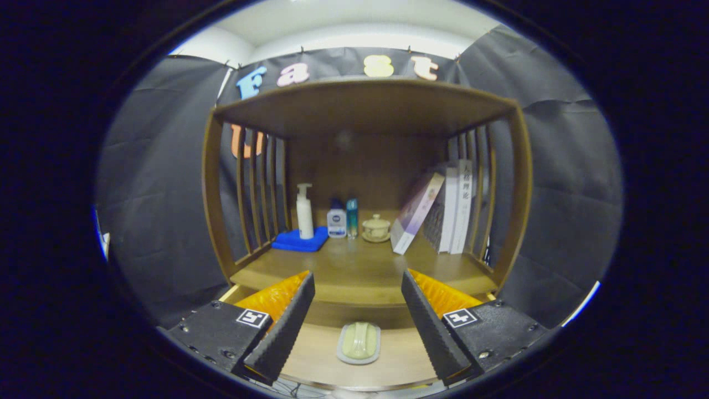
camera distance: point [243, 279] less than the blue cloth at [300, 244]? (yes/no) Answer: yes
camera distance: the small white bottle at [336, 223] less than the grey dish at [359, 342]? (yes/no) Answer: no
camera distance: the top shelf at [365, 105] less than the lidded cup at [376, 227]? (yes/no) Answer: yes
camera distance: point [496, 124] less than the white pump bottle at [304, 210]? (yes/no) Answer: no
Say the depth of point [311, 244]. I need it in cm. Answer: About 47.2 centimeters.
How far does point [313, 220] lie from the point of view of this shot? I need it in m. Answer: Around 0.612 meters.
